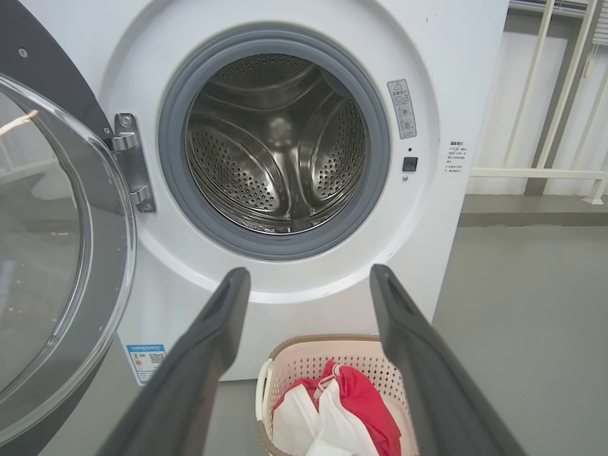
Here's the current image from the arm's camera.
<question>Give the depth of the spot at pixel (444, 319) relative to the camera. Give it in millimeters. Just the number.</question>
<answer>822</answer>
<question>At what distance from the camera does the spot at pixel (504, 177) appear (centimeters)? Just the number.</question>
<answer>162.9</answer>
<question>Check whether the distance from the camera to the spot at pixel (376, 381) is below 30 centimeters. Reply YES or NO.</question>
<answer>NO</answer>
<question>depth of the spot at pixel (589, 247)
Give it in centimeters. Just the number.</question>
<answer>120.8</answer>
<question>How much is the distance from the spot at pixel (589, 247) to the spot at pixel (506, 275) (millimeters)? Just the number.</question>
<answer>549</answer>
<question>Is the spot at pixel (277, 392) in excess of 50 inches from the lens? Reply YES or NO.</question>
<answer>NO</answer>
